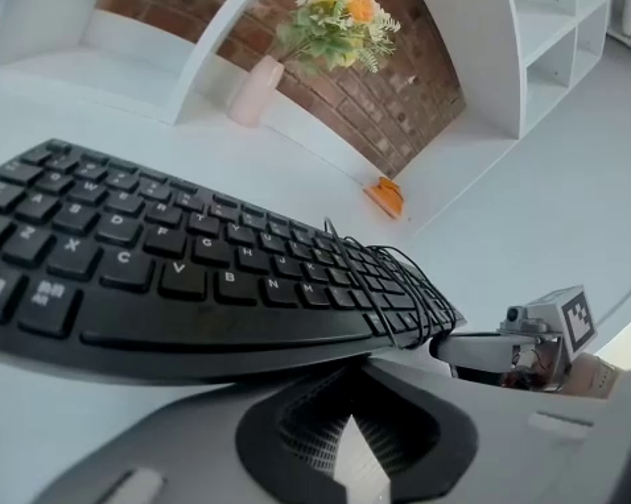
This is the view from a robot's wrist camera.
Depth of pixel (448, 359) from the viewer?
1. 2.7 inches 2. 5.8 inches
2. 5.8 inches
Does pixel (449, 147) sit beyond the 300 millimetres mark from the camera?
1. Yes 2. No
1. Yes
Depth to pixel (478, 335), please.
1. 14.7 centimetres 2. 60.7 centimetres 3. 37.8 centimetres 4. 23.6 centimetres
1. 14.7 centimetres
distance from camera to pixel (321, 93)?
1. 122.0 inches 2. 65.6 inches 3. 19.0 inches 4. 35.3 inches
3. 19.0 inches
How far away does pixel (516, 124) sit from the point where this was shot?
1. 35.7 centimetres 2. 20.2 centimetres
1. 35.7 centimetres
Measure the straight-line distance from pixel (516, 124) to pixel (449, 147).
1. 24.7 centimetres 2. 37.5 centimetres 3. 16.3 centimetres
1. 24.7 centimetres
